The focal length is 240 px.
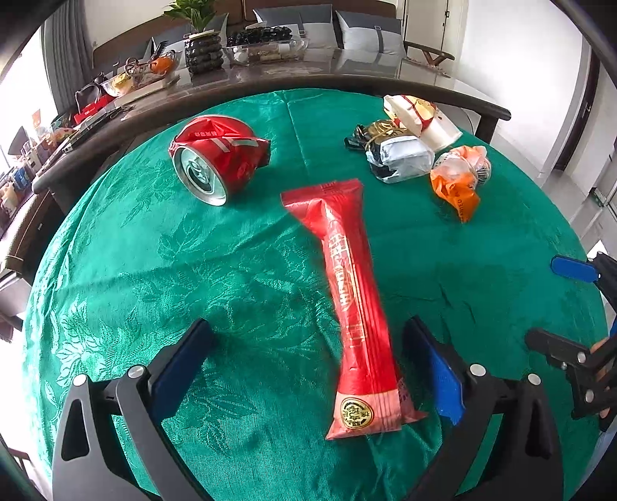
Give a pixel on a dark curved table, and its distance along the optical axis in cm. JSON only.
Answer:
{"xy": [347, 73], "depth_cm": 34.0}

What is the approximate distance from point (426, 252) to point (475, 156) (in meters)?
0.125

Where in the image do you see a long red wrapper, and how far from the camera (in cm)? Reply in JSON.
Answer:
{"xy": [347, 293], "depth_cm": 8.6}

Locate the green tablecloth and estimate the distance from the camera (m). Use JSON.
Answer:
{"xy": [154, 270], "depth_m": 0.130}

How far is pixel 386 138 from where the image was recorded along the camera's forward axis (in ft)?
0.540

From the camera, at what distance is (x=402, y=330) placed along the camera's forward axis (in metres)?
0.110

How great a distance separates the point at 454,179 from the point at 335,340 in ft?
0.462

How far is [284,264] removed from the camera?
5.23 inches

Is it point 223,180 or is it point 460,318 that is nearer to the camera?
point 460,318

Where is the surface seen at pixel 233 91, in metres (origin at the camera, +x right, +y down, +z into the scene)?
(-0.121, -0.271, 0.301)

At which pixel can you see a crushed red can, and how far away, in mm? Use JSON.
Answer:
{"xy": [216, 158], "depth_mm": 127}

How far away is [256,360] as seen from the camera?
0.334 feet

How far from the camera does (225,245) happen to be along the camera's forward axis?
141 mm

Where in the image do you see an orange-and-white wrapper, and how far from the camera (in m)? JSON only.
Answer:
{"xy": [459, 181], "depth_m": 0.140}

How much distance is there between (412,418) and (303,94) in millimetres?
399

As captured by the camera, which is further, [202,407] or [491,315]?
[491,315]

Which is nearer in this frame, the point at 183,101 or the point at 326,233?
the point at 326,233

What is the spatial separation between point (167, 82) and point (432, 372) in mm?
715

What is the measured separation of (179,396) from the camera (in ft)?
0.231

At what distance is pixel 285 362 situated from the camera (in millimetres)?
102

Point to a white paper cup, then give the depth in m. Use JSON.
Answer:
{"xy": [420, 116], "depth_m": 0.190}

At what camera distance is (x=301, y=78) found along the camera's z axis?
315 millimetres

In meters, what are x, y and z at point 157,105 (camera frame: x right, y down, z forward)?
(-0.260, -0.264, 0.283)
